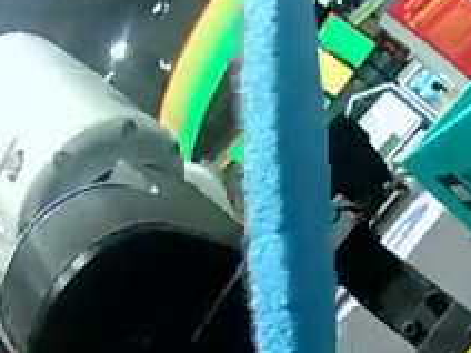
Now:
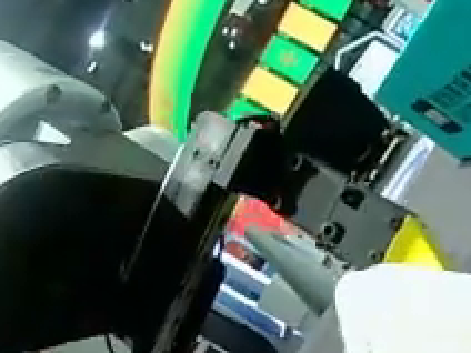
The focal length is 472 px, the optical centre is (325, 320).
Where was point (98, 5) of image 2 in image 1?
[124, 15]
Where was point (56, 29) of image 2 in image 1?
[80, 32]
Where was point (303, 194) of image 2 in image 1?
[388, 290]
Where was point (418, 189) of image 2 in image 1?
[424, 252]
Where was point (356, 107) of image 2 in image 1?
[364, 159]
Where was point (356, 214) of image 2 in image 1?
[439, 319]
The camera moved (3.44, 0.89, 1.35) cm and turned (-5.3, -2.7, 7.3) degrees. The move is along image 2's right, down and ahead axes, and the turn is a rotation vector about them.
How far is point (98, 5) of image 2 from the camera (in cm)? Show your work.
Same point in image 1: (124, 15)
Lens distortion: too large to triangulate
Depth ≈ 489.7 cm
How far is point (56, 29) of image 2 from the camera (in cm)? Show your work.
Same point in image 1: (80, 32)
Lens distortion: too large to triangulate
Depth ≈ 479.5 cm
